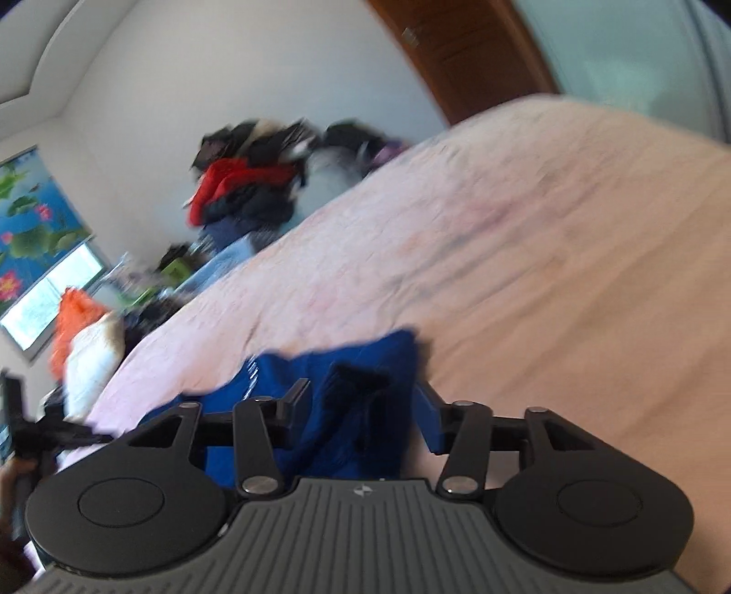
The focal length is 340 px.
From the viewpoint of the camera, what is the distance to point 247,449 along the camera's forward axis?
6.9 cm

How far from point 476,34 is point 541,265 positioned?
2.30 meters

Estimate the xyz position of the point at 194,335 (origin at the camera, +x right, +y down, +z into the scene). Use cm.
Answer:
(-30.4, 5.0, 56.3)

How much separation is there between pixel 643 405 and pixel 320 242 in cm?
47.1

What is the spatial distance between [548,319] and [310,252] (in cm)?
39.5

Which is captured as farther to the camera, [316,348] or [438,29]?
[438,29]

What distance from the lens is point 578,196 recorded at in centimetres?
21.9

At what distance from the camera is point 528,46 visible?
836 mm

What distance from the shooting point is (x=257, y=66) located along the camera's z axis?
1840 millimetres

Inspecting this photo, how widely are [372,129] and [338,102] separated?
30.0 cm

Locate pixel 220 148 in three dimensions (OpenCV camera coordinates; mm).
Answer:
(-836, -935, 1727)

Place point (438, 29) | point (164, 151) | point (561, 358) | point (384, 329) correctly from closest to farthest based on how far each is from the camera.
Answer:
point (561, 358), point (384, 329), point (438, 29), point (164, 151)

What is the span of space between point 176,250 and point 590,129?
3.03m

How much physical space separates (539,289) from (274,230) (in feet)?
5.77

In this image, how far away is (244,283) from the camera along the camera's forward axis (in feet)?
2.03

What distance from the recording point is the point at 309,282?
419 mm

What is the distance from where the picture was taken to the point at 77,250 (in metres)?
2.07

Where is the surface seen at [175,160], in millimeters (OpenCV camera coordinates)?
(-1503, -1181, 2254)

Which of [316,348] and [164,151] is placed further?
[164,151]

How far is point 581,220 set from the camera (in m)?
0.20

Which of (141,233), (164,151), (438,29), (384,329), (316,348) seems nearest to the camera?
(384,329)

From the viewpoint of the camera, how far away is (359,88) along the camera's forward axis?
1.91 meters

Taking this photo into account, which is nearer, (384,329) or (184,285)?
(384,329)
